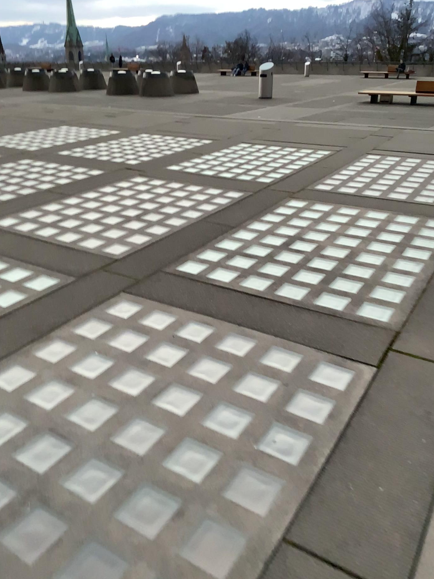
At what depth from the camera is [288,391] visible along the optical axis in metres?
2.36

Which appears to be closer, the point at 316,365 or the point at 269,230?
the point at 316,365

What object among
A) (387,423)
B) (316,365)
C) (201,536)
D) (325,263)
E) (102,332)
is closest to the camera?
(201,536)

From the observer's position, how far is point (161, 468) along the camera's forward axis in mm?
1926

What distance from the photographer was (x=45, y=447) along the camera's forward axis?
203 cm

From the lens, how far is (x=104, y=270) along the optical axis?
3.60 metres

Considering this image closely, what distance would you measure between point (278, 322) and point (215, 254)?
112 centimetres

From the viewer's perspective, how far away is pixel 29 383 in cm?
242

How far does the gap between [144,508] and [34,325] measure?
59.7 inches

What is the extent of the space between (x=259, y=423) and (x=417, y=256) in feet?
7.31

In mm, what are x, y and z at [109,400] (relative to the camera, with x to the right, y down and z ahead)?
(-493, 507, 2299)

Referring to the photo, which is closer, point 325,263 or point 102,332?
point 102,332

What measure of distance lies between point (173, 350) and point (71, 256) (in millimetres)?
1580

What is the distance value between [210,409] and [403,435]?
0.82m

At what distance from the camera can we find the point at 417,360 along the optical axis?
2.56 m

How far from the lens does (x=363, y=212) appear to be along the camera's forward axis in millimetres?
4677

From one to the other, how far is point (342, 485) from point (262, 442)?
356mm

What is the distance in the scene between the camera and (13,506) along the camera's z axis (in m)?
1.77

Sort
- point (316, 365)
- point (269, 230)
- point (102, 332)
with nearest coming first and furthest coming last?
point (316, 365) → point (102, 332) → point (269, 230)

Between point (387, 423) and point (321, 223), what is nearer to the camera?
point (387, 423)

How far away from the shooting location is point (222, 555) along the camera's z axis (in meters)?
1.59

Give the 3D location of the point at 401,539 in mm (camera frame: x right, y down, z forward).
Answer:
(596, 807, 1633)

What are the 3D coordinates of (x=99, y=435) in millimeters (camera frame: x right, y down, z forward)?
(-485, 605, 2084)
